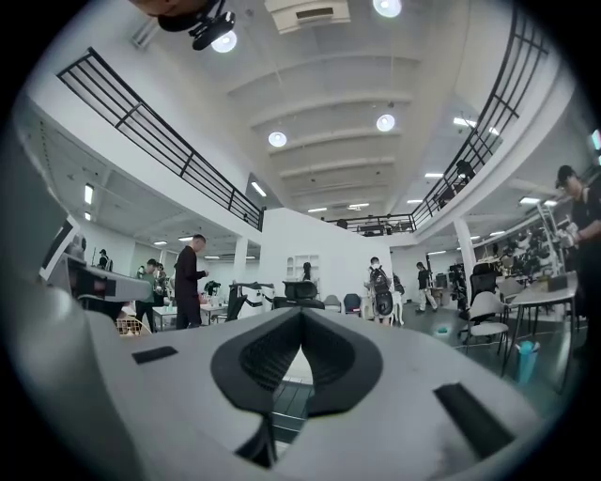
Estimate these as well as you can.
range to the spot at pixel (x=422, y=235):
440.2 centimetres.
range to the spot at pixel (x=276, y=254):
443.1 centimetres.
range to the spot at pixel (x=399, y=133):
420.3 centimetres.
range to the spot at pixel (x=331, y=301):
352.4 centimetres.
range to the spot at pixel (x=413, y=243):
481.7 centimetres.
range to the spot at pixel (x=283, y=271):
413.3 centimetres.
